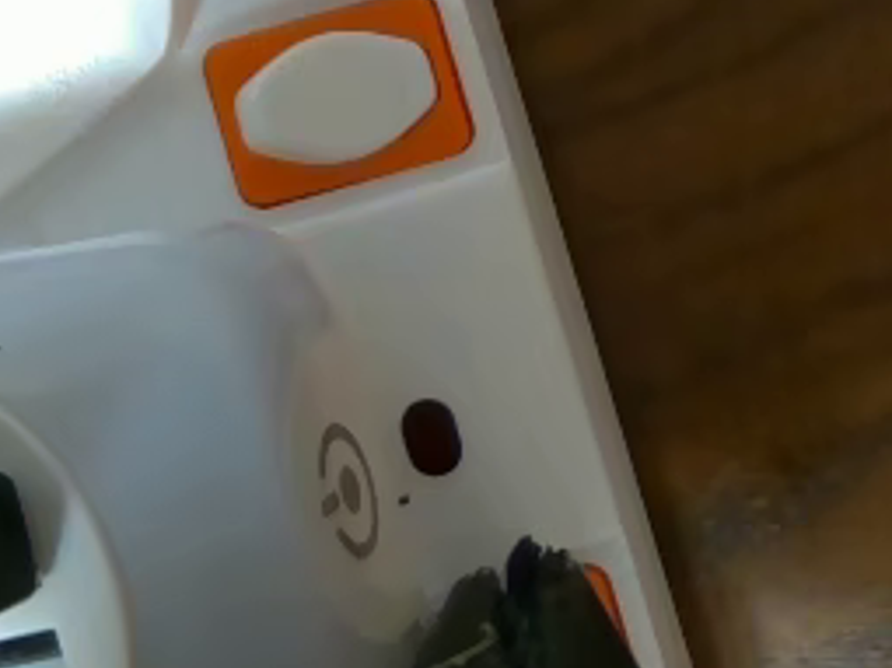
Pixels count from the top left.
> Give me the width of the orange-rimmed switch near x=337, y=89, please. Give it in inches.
0.6in
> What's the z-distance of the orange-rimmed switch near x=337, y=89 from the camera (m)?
0.102m
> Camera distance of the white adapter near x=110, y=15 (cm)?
10.1cm
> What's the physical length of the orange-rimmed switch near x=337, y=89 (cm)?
2.2cm
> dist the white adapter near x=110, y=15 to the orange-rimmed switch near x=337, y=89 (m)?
0.021m
